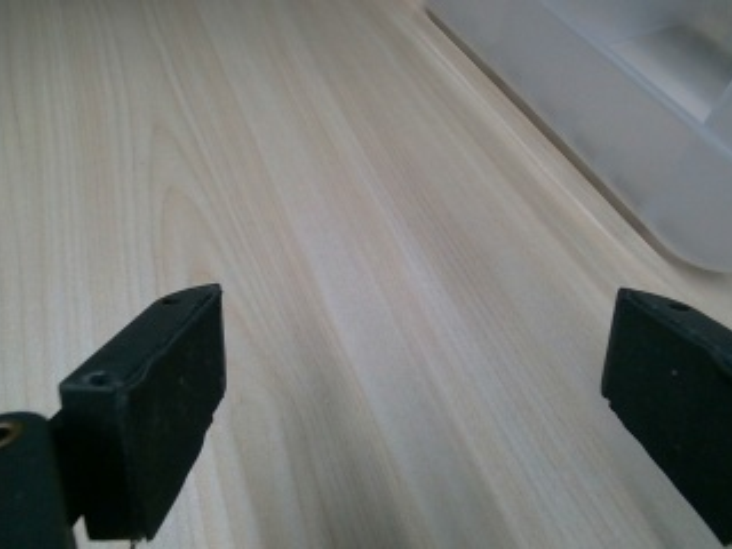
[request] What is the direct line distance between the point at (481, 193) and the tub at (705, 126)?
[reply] Close to 7.6 cm.
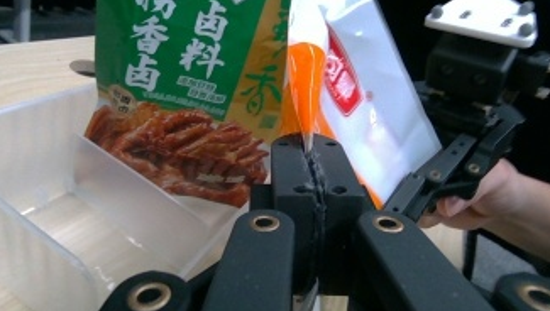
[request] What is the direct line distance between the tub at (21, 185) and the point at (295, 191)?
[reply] Close to 25.9 cm.
